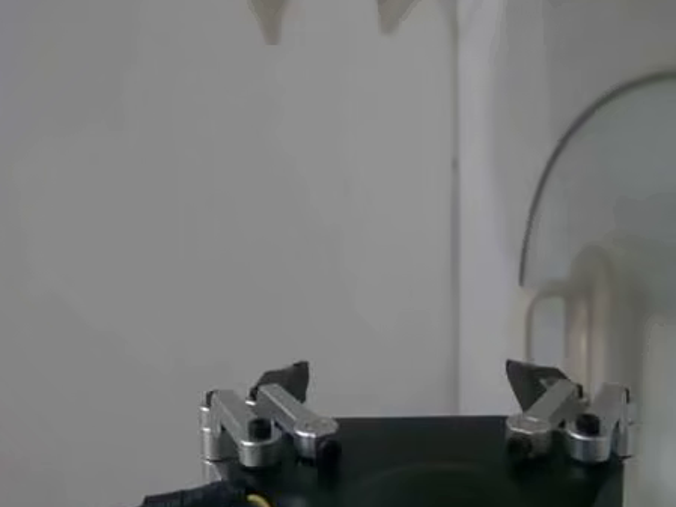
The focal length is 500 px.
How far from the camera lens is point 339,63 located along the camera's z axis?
0.553 m

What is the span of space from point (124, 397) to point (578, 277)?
52.1cm

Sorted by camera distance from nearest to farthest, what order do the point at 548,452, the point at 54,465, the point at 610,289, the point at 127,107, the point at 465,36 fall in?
the point at 548,452, the point at 610,289, the point at 465,36, the point at 127,107, the point at 54,465

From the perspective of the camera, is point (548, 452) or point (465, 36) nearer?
point (548, 452)

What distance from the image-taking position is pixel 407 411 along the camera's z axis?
0.606 meters

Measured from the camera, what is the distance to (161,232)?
0.572 m

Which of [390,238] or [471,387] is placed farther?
[390,238]

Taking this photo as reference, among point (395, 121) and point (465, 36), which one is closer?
point (465, 36)

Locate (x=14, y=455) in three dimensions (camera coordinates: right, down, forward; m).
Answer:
(-0.375, 0.235, 0.603)

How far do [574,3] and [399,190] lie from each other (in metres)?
0.297

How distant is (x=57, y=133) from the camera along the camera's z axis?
0.554m

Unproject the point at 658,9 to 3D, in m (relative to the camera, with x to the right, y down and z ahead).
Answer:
(0.152, -0.116, 0.223)

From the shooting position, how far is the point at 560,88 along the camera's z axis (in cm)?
32.0

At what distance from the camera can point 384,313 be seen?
1.938 ft

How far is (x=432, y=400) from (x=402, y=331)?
0.097 meters

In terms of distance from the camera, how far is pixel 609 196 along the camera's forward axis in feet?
0.875

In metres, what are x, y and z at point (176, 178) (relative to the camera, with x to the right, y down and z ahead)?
(-0.176, -0.083, 0.565)

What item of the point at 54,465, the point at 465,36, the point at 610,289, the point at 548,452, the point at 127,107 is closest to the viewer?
the point at 548,452

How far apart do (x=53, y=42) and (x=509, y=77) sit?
0.464m

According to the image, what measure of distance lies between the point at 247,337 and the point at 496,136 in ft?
1.165

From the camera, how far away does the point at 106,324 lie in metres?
0.585

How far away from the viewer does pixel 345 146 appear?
56.5cm

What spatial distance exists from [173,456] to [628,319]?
0.541 meters
